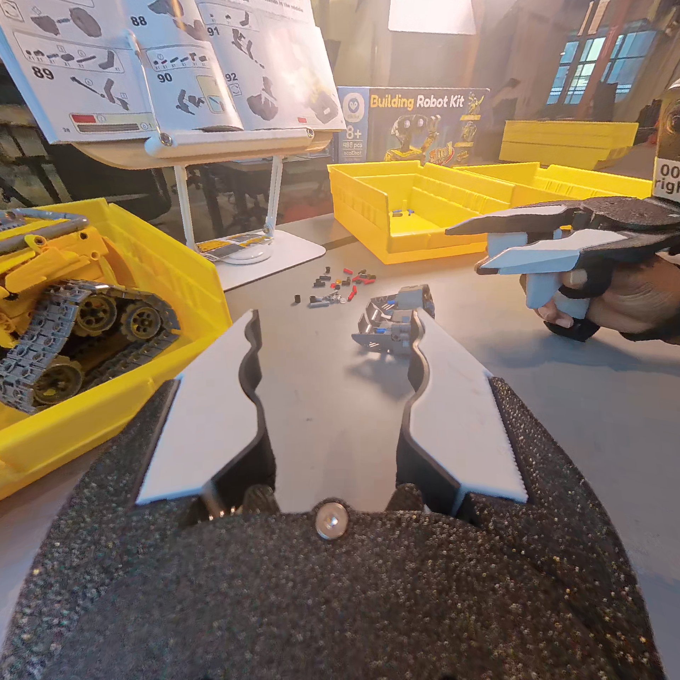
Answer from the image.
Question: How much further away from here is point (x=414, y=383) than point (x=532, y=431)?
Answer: 0.04 m

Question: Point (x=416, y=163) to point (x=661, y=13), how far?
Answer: 6.53 m

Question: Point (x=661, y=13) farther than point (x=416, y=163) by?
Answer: 3.18 m

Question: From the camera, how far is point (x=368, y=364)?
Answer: 0.27 m

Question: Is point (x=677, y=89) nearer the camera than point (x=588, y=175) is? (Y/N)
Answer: Y

